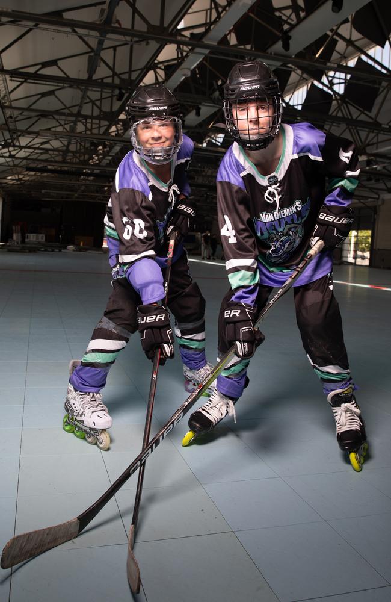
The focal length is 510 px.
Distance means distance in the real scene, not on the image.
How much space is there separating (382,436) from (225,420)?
2.68 ft

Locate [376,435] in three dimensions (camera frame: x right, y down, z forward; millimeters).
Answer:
(937, 694, 2629)

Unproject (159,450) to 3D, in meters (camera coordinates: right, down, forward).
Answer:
(-0.17, 0.69, 2.36)

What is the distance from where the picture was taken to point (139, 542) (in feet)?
5.32

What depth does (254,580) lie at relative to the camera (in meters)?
1.46

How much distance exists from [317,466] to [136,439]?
0.86 m

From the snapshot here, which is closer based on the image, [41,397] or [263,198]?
[263,198]

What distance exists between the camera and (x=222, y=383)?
8.53 ft

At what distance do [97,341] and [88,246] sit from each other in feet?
114

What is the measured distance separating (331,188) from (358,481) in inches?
50.8

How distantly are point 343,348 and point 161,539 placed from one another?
1192 mm

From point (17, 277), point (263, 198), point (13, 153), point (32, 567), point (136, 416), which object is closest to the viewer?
point (32, 567)

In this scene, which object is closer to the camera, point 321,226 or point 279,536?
point 279,536

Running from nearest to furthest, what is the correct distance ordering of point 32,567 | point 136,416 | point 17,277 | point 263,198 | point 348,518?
point 32,567
point 348,518
point 263,198
point 136,416
point 17,277

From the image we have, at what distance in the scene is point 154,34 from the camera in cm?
773

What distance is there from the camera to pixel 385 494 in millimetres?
1996

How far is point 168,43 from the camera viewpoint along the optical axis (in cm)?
788

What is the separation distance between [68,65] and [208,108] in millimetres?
3722

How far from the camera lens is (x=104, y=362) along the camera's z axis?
2.49m

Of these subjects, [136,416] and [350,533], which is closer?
[350,533]

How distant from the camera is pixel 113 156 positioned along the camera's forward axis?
21.7 metres

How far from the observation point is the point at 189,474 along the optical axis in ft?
6.97

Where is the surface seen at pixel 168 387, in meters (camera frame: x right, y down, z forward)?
(-0.17, 0.56, 3.29)
